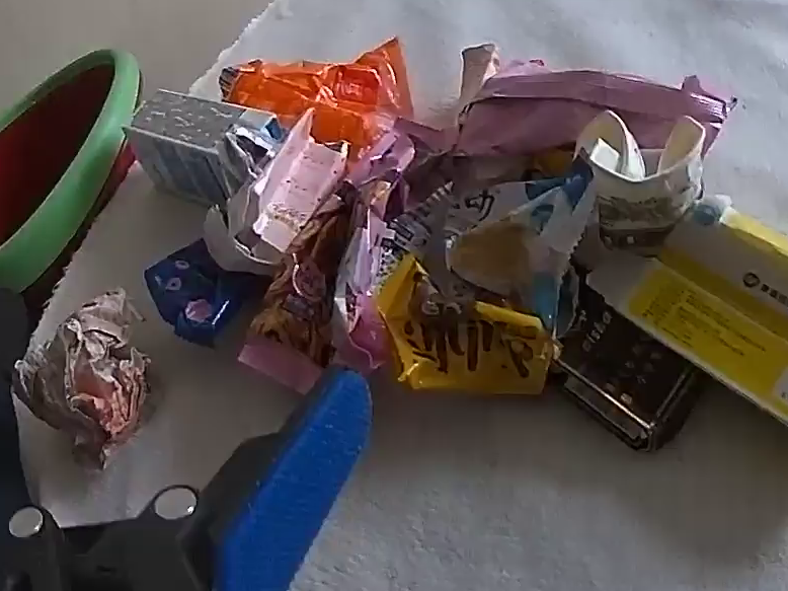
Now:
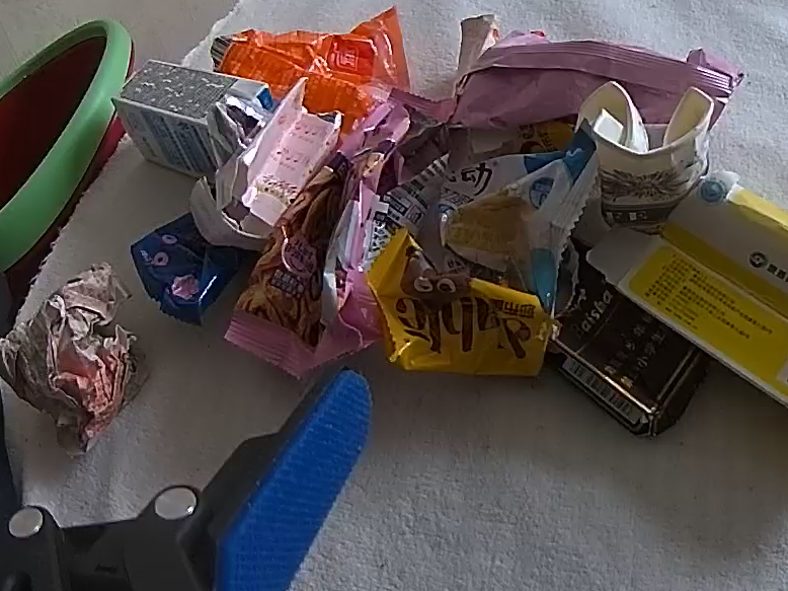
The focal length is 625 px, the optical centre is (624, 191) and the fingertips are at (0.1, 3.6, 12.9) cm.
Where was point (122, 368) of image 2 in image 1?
[137, 389]
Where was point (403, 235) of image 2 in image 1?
[410, 260]
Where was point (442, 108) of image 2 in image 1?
[445, 137]
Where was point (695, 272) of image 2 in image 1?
[690, 293]
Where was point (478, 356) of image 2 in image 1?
[483, 376]
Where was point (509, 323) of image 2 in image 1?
[513, 344]
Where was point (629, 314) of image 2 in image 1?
[628, 334]
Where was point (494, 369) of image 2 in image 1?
[499, 388]
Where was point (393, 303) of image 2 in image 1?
[401, 326]
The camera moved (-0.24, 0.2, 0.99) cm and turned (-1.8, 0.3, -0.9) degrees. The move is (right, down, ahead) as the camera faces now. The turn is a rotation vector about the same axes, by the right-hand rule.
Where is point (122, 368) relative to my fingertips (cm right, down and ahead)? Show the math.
In image 1: (137, 389)
Lens distortion: too large to triangulate
Estimated depth ≈ 19.1 cm
Right of the camera ≈ -21.2 cm
Down from the camera ≈ 7.4 cm
From the fingertips = (right, down, depth) − fingertips = (-21.2, 7.4, 19.1) − (0.1, 3.6, 12.9) = (-21.3, 3.8, 6.2) cm
Between the fingers? no
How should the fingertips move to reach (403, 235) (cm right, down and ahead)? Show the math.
In image 1: (410, 260)
Lens distortion: small
Corrected for the turn = (410, 260) rotated by (1.8, -0.3, 0.9) degrees = (406, 237)
Shift in x = 406 − 403 = 3 px, too small to triangulate
Estimated depth ≈ 21.6 cm
Right of the camera ≈ -8.0 cm
Down from the camera ≈ 1.6 cm
From the fingertips = (right, down, depth) − fingertips = (-8.0, 1.6, 21.6) − (0.1, 3.6, 12.9) = (-8.1, -2.0, 8.7) cm
Between the fingers? no
